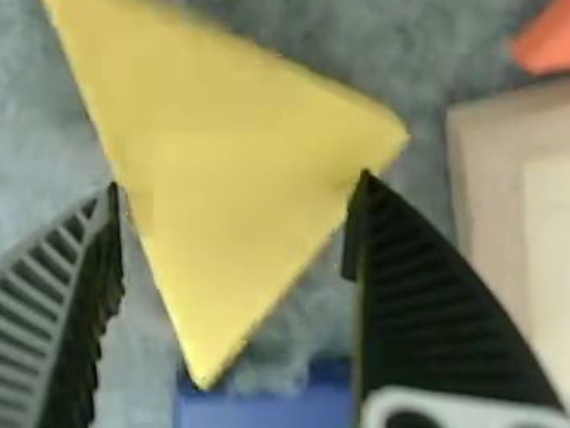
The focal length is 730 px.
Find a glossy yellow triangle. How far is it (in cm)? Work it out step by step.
Pixel: (239, 149)
Endpoints: (115, 173), (340, 84)
Apparent size = sqrt((340 - 115)^2 + (173 - 84)^2) = 242 px
Real size ≈ 4.4 cm
Depth = focal length * real size / apparent size = 730 * 4.4 / 242 = 13.3 cm
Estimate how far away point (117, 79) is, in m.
0.13
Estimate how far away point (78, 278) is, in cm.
10.2
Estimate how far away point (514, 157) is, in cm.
13.4
